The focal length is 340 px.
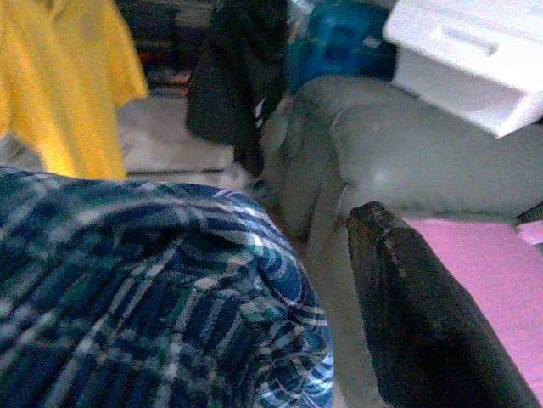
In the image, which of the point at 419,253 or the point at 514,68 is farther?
the point at 514,68

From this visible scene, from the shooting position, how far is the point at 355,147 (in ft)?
2.16

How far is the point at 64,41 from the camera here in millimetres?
637

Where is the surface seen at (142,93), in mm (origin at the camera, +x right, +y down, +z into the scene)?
(-316, -254, 832)

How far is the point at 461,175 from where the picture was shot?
2.300ft

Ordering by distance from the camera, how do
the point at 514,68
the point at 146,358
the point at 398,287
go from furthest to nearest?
the point at 514,68
the point at 146,358
the point at 398,287

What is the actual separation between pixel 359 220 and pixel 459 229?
2.241ft

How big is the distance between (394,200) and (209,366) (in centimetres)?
60.0

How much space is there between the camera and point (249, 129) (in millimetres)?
775

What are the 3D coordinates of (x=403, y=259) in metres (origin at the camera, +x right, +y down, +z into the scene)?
(0.026, 0.012, 0.068)

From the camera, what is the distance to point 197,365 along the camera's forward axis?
4.71 inches

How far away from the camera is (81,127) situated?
0.71 metres

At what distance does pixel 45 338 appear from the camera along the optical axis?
0.10 m

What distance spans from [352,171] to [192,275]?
0.55 m

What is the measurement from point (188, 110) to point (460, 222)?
609mm

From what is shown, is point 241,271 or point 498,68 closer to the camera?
point 241,271

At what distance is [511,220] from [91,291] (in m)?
0.90

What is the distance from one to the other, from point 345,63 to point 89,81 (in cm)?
61.8

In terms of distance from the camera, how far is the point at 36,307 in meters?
0.11

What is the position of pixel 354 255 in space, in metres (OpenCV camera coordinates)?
(0.025, 0.017, 0.103)

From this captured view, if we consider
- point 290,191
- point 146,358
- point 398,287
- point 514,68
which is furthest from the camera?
point 290,191

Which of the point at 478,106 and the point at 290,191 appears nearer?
the point at 478,106

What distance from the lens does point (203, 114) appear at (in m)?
0.71
